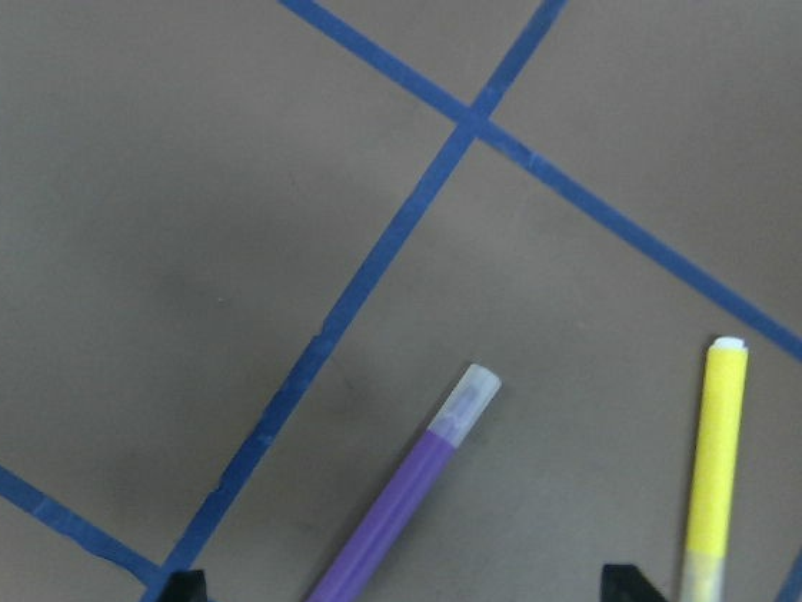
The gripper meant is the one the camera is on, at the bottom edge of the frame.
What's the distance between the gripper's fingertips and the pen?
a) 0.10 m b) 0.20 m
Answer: a
